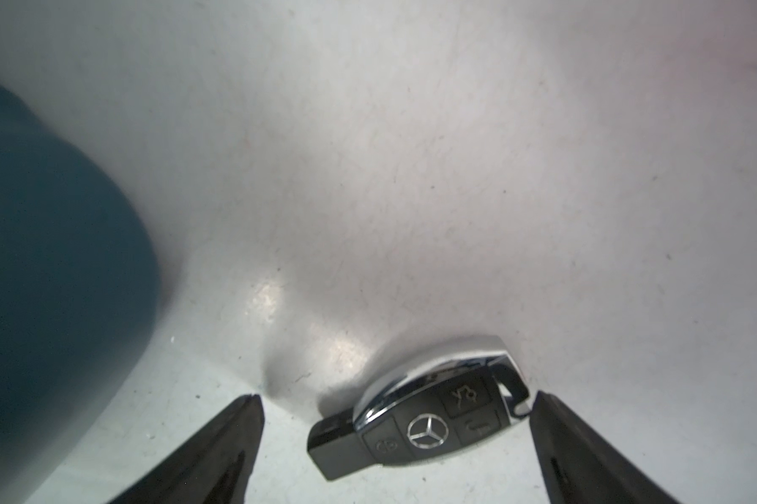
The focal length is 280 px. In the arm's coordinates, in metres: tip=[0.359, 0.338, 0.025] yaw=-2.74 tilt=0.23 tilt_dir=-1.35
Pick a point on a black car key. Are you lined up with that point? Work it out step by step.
Black car key: pixel (455, 395)
Where the gripper would land: (397, 412)
Offset right in the picture ≈ 0.017 m
Offset up in the picture ≈ 0.010 m
Picture right, in the arm's axes = (cos(yaw), sin(yaw)) = (cos(-2.74), sin(-2.74)) = (-0.920, -0.391)
Picture up, in the arm's axes = (-sin(yaw), cos(yaw)) = (0.391, -0.920)
Move = offset right × picture right + offset up × picture up = 0.017 × (-0.920, -0.391) + 0.010 × (0.391, -0.920) = (-0.012, -0.016) m
Goal = tip + move = (0.359, 0.338) + (-0.012, -0.016) = (0.347, 0.322) m
Distance to move = √((-0.012)² + (-0.016)²) = 0.02000 m
Lined up (within 0.02 m)? 0.02000 ≥ 0.02, so no
